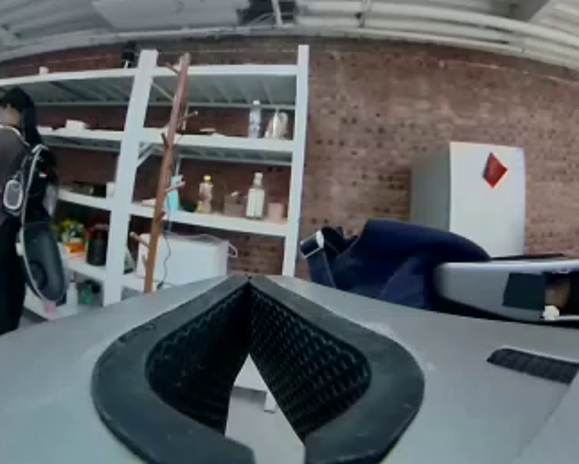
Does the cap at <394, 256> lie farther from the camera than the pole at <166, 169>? No
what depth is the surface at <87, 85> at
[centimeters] 144.4 centimeters
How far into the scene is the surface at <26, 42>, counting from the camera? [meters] 1.885 meters
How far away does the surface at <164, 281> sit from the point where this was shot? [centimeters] 144.7 centimeters
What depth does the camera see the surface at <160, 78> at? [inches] 53.9 inches
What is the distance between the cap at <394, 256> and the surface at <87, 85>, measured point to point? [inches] 88.1 inches
